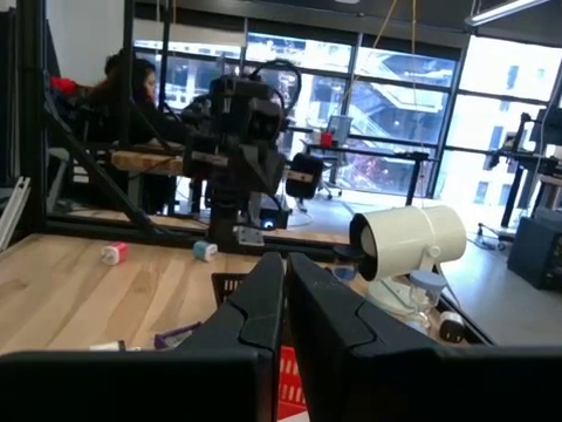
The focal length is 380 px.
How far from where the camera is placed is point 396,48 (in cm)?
402.7

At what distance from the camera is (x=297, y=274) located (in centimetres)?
8.9

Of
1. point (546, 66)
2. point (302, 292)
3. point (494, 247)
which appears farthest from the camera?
point (546, 66)

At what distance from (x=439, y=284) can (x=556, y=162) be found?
3.59 metres

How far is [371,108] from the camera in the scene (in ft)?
13.60

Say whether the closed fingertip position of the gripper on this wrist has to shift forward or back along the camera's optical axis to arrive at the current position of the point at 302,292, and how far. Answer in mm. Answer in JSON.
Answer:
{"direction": "back", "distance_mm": 26}

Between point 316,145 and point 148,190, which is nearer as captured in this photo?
point 148,190

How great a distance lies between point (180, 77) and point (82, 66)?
0.90 meters

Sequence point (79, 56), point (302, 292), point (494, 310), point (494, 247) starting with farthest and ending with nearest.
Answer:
point (494, 247)
point (79, 56)
point (494, 310)
point (302, 292)

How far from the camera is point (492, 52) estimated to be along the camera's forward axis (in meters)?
4.03

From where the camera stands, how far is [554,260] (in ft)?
9.65

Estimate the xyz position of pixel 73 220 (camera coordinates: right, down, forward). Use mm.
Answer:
(-417, 20, 735)

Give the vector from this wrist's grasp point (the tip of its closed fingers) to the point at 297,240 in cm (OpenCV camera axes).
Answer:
(3.0, 4.5, 69.7)

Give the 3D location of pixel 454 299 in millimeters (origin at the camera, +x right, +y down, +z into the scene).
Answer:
(281, 143, 639)

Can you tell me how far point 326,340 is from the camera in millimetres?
69

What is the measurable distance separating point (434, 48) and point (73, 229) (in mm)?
4245

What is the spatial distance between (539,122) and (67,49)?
4246mm

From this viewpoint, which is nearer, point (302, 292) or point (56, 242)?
point (302, 292)

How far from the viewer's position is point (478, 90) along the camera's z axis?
4.11 m

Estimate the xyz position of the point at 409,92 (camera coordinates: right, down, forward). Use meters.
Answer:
(1.350, -1.263, 4.126)

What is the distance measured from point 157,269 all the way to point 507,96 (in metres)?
4.53

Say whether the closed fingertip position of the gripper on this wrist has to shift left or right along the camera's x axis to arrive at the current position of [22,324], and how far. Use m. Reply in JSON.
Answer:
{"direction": "left", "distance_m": 0.311}

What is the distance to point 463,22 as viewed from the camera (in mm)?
4002

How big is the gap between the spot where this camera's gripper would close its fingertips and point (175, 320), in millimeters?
427

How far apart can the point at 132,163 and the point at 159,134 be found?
0.797 ft

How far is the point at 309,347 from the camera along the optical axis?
8.0 cm

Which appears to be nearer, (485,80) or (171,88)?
(171,88)
